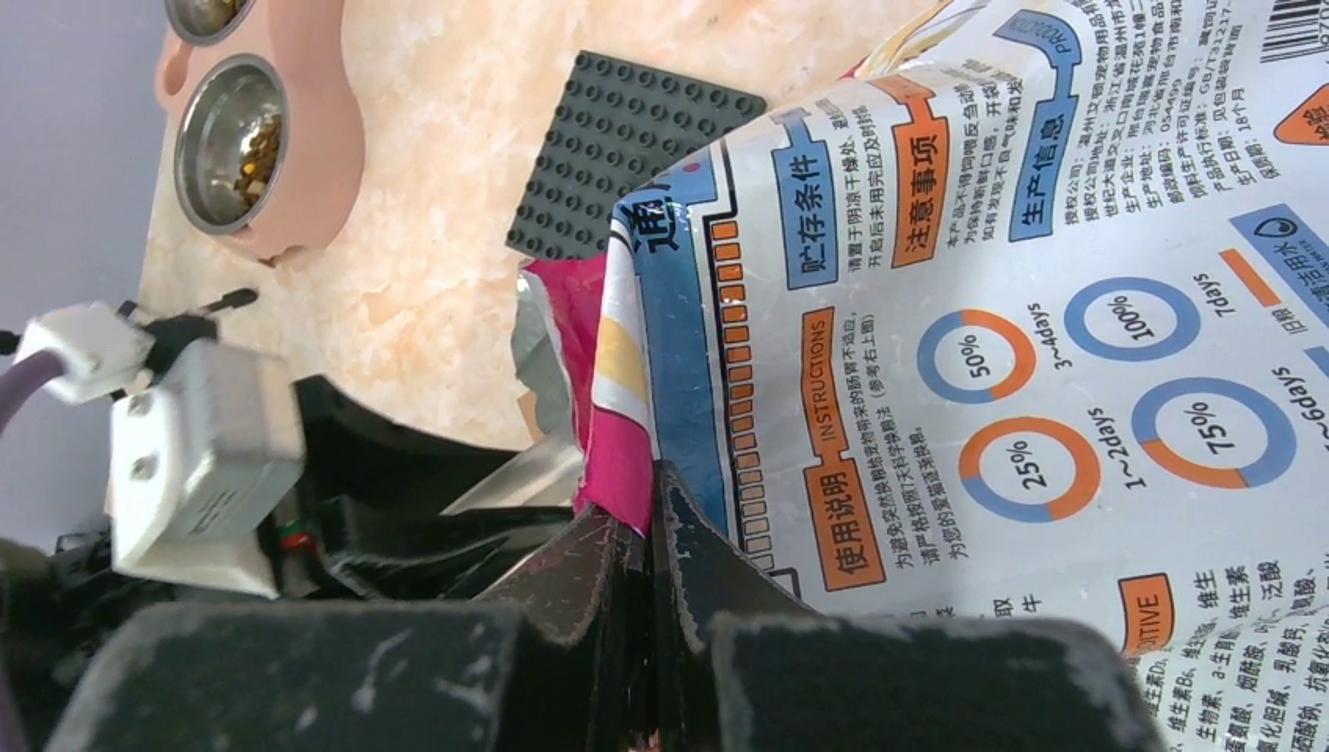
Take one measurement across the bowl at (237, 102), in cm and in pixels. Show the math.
Actual size ≈ 13.3 cm
Edge pixels: (212, 234), (250, 55)
Apparent size = √((250 - 212)² + (234 - 55)²) = 183 px
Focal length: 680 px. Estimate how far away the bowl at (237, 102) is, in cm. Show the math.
Depth = focal length × actual size / apparent size = 680 × 13.3 / 183 = 49.4 cm
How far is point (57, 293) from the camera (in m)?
0.624
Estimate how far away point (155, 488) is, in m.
0.162
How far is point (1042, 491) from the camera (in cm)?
18.2
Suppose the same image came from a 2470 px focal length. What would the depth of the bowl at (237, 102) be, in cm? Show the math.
Depth = focal length × actual size / apparent size = 2470 × 13.3 / 183 = 179.5 cm
